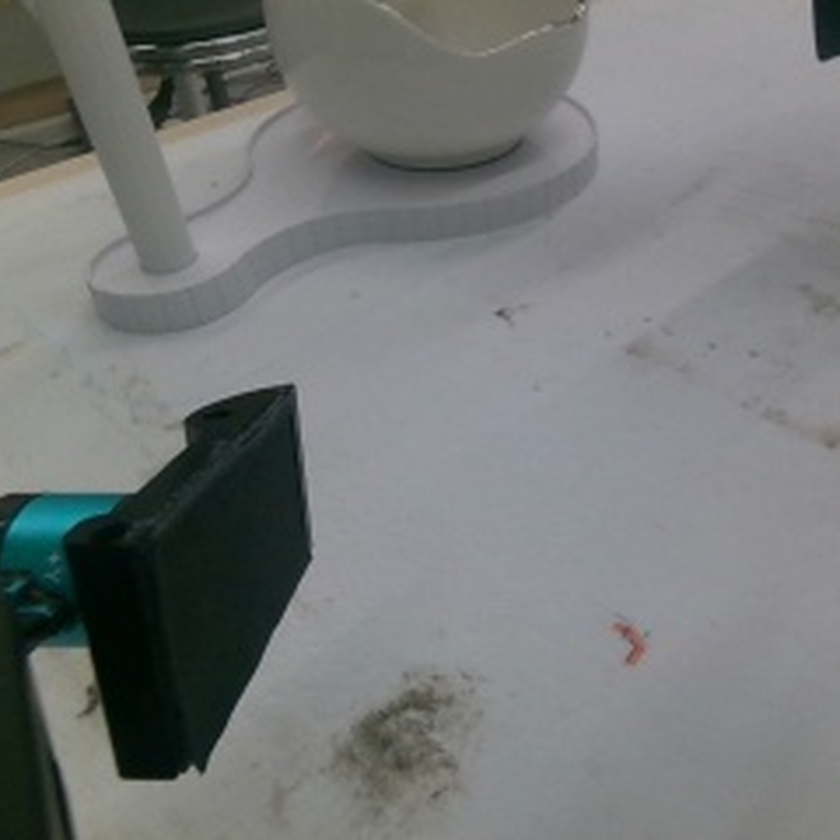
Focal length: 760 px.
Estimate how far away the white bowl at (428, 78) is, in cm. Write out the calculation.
Actual size ≈ 11.5 cm
Opposite edges: (288, 84), (568, 84)
Apparent size = 568 - 288 = 280 px
Distance = focal length · actual size / apparent size = 760 · 11.5 / 280 = 31.2 cm
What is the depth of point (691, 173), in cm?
36.2
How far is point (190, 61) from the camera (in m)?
1.003
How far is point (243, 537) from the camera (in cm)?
8.6
